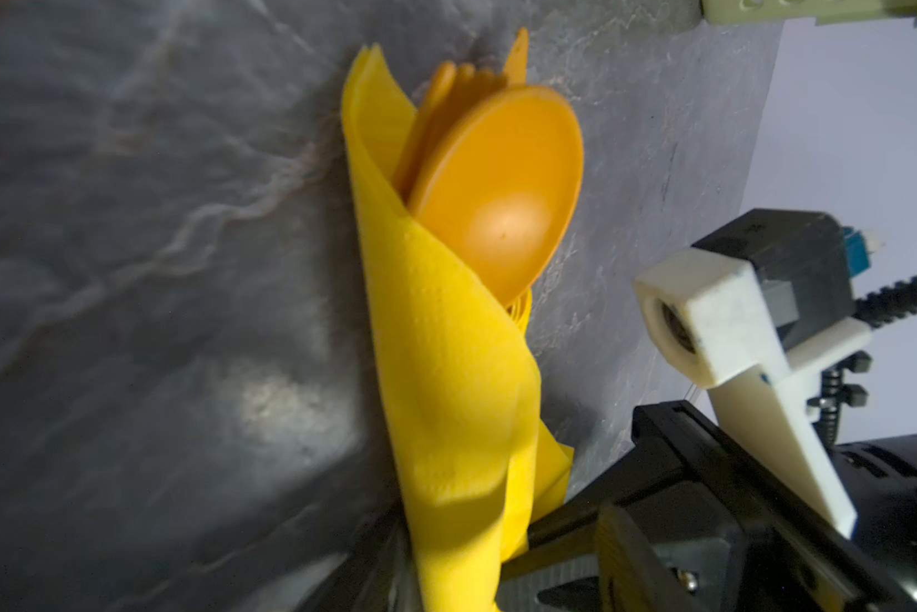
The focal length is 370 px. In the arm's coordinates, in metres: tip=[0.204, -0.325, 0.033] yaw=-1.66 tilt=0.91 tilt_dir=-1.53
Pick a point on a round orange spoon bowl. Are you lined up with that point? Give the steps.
Round orange spoon bowl: at (503, 212)
Spot straight below the gripper: (430, 492)
Offset right in the image ≈ 0.001 m
Offset up in the image ≈ 0.074 m
Image right, in the arm's axes = (cos(yaw), sin(yaw)) = (cos(-1.66), sin(-1.66)) = (-0.089, -0.996)
Image up, in the arm's axes = (-sin(yaw), cos(yaw)) = (0.996, -0.089)
Move = offset right · image right + offset up · image up = 0.001 · (-0.089, -0.996) + 0.074 · (0.996, -0.089) = (0.074, -0.008) m
Goal = tip + move = (0.204, -0.325) + (0.074, -0.008) = (0.278, -0.333) m
Length of the move = √(0.074² + (-0.008)²) = 0.074 m
Lined up (within 0.02 m)? 0.074 ≥ 0.02, so no
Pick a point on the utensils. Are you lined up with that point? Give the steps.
Utensils: at (484, 159)
Spot straight below the gripper: (430, 492)
Offset right in the image ≈ -0.004 m
Offset up in the image ≈ 0.082 m
Image right, in the arm's axes = (cos(yaw), sin(yaw)) = (cos(-1.66), sin(-1.66)) = (-0.089, -0.996)
Image up, in the arm's axes = (-sin(yaw), cos(yaw)) = (0.996, -0.089)
Move = offset right · image right + offset up · image up = -0.004 · (-0.089, -0.996) + 0.082 · (0.996, -0.089) = (0.082, -0.003) m
Goal = tip + move = (0.204, -0.325) + (0.082, -0.003) = (0.286, -0.328) m
Length of the move = √(0.082² + (-0.003)²) = 0.082 m
Lined up (within 0.02 m)? 0.082 ≥ 0.02, so no
